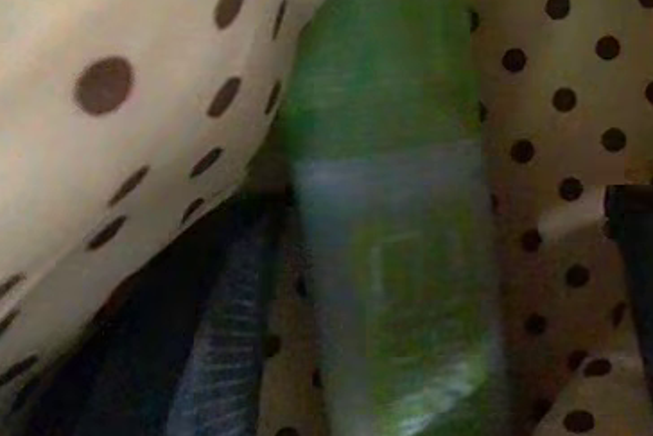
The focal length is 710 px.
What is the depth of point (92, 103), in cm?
5.9
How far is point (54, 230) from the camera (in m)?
0.06
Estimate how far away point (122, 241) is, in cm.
7.2
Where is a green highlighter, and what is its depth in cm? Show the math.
Location: (381, 110)
Opposite edges: (307, 239), (491, 218)
Span in pixels = sqrt((491 - 307)^2 + (239 - 218)^2) = 185 px
Physical span: about 2.4 cm
Depth = focal length * physical span / span in pixels = 710 * 2.4 / 185 = 9.2 cm
